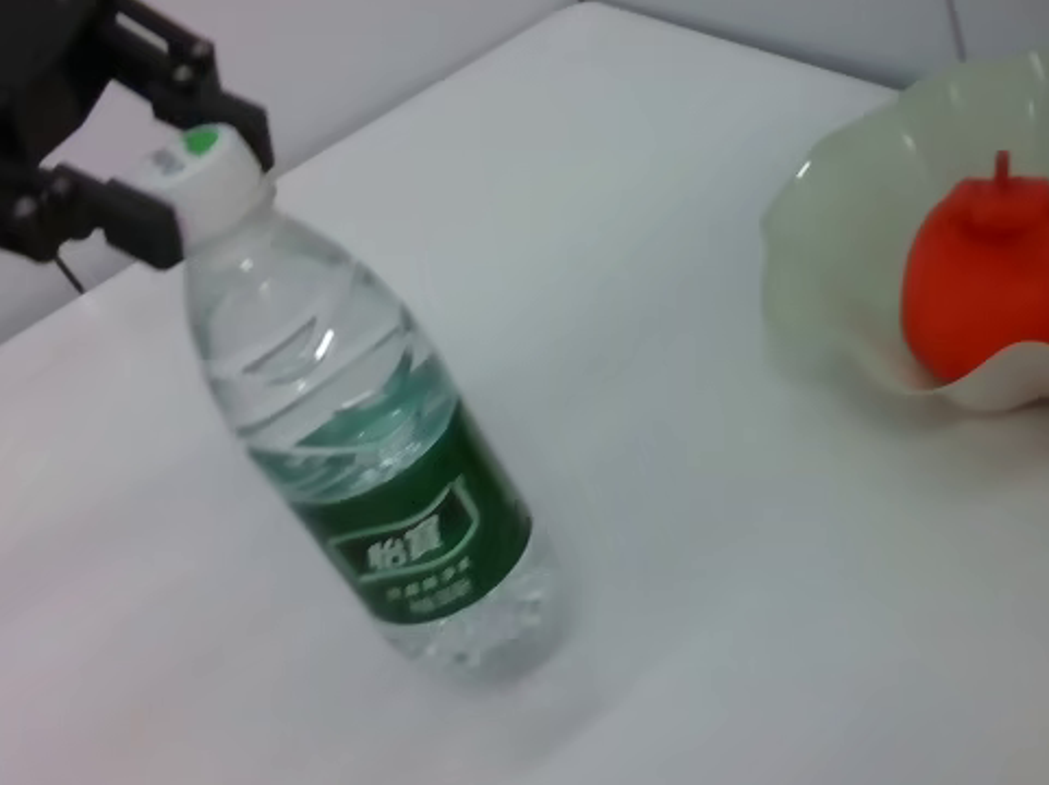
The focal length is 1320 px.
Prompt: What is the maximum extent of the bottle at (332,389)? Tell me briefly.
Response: Around 8.5 inches, longest side.

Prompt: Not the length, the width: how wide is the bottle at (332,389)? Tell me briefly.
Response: Maybe 2.4 inches.

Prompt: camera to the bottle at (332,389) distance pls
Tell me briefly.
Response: It's roughly 15.1 inches from the lens.

